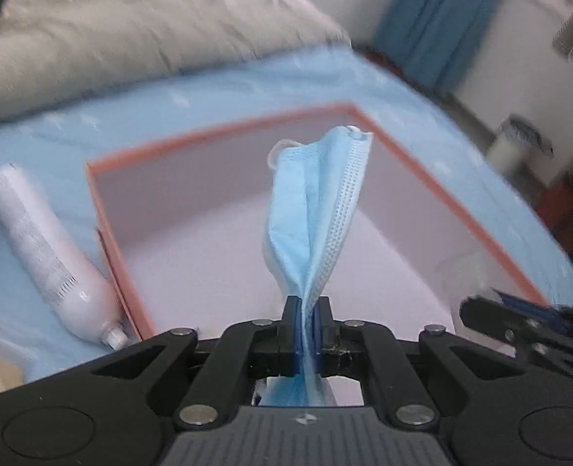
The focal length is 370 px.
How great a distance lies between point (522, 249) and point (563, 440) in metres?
0.593

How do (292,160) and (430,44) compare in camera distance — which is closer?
(292,160)

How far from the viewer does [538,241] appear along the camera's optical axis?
554 millimetres

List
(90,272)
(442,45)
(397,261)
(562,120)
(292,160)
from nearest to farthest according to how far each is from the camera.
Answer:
(292,160) → (90,272) → (397,261) → (562,120) → (442,45)

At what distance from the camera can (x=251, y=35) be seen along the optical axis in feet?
2.019

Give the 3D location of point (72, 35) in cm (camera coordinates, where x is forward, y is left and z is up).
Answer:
(40.1, 30.9, 27.4)

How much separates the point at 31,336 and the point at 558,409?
0.369 meters

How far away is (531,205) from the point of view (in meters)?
1.649

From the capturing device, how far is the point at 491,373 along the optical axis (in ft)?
0.244

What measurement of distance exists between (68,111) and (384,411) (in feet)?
1.781

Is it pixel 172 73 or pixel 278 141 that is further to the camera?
pixel 172 73

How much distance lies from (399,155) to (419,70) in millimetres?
1975

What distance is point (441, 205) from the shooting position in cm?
35.2

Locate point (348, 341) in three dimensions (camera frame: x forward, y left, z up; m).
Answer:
(0.103, -0.018, -0.032)

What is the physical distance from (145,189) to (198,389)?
0.278m

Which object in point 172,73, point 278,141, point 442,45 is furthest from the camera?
point 442,45

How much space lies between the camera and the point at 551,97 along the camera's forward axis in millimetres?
1538

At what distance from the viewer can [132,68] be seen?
46.8 centimetres

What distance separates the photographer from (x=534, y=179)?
69.96 inches

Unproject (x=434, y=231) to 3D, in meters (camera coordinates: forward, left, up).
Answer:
(0.373, -0.158, 0.001)

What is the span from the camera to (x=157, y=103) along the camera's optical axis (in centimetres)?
49.5

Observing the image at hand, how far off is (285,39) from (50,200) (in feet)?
1.782

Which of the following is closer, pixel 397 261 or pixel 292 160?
pixel 292 160
